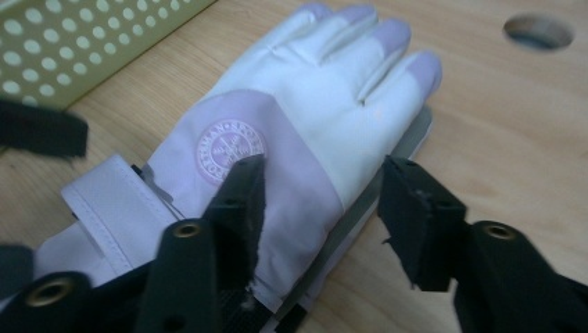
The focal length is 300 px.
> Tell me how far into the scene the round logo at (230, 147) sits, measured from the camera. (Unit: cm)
I'd say 12.2 cm.
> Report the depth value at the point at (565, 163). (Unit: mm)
186 mm from the camera.
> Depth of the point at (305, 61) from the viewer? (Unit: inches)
About 6.0 in.
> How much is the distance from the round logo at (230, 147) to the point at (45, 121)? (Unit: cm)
It's about 8.8 cm.
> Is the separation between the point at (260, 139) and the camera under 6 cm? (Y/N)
N.
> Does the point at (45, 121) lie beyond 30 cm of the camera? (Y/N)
N.
